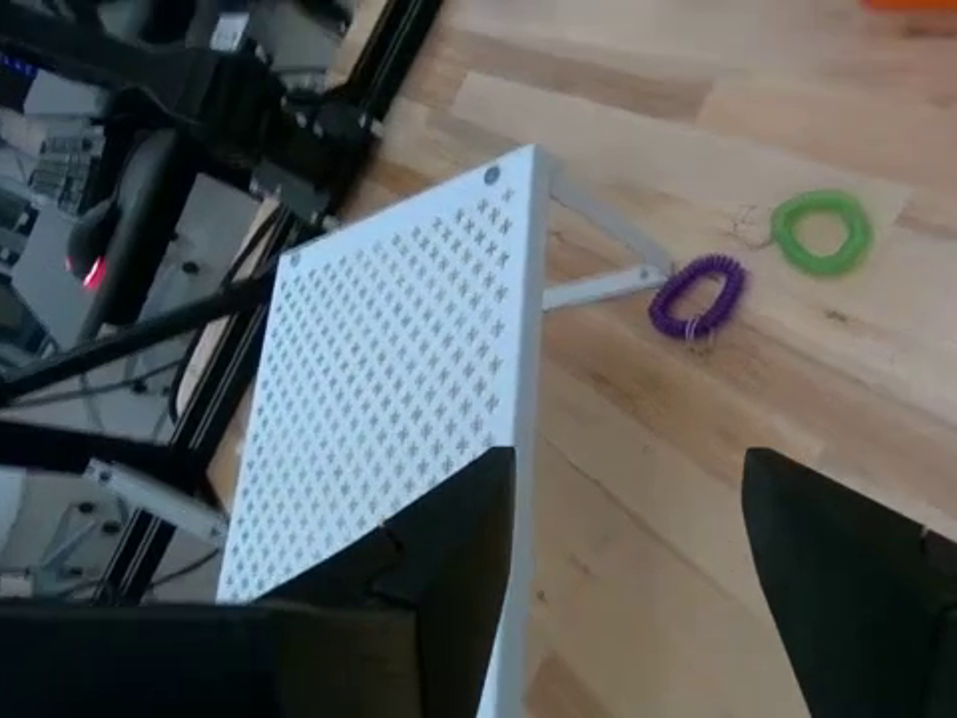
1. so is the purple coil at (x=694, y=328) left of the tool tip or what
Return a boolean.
false
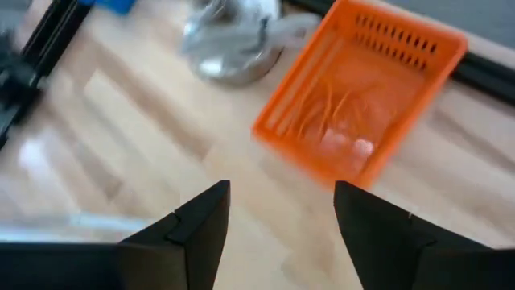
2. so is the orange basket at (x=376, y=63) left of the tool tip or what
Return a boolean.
false
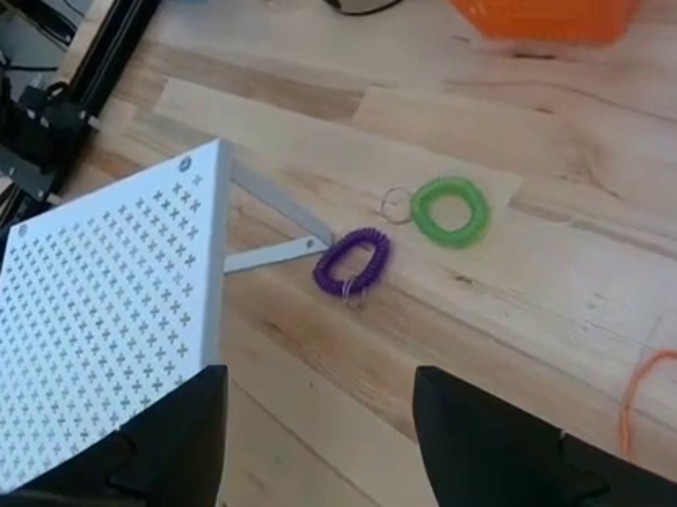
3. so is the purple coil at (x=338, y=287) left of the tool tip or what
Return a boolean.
false
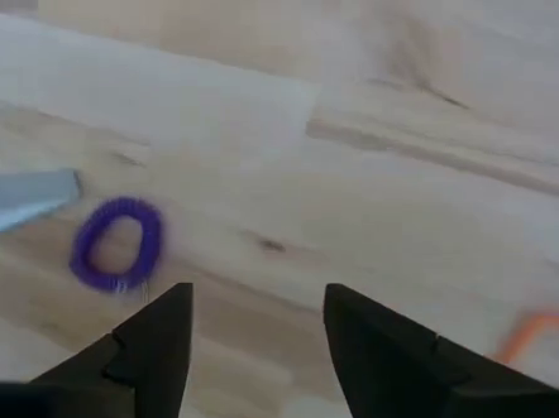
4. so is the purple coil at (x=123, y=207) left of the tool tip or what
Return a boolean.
true
